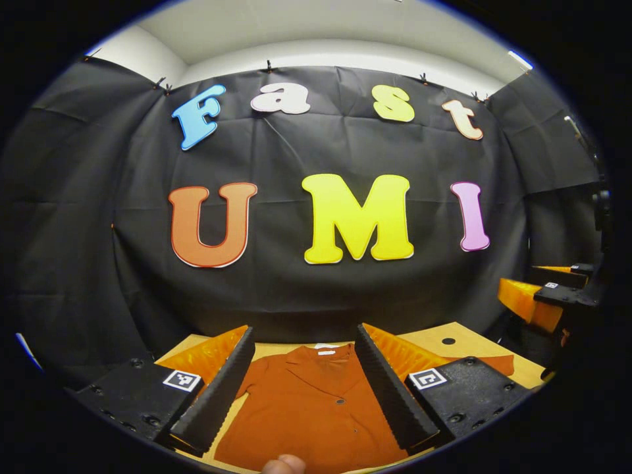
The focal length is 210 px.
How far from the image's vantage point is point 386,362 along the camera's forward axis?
0.284ft

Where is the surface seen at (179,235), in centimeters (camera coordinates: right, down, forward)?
(-43.5, -0.9, 57.2)

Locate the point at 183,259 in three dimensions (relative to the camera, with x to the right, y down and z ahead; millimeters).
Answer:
(-418, 77, 567)

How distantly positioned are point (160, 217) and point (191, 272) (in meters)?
0.244

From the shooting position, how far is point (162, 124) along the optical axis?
56.6cm

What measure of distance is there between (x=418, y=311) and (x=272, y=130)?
2.837 feet

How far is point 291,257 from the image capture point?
23.31 inches

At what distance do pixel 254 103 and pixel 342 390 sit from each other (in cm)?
103.9

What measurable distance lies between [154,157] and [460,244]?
46.04 inches

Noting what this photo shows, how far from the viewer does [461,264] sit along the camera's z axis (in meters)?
0.620

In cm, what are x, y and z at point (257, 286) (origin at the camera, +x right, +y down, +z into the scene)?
(-17.3, 16.4, 58.7)

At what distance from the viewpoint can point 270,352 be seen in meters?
0.582

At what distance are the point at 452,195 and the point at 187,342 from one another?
1147 mm

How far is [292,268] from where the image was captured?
1.931ft

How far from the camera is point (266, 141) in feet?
2.035

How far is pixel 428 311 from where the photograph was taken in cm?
63.3

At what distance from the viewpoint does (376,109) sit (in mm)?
642

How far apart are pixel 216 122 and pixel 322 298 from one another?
78.6 cm
